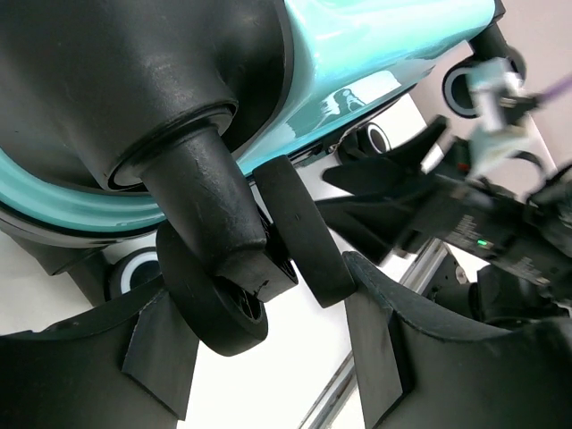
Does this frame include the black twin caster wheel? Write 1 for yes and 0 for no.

1

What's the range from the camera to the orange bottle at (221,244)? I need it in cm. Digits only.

No orange bottle in this image

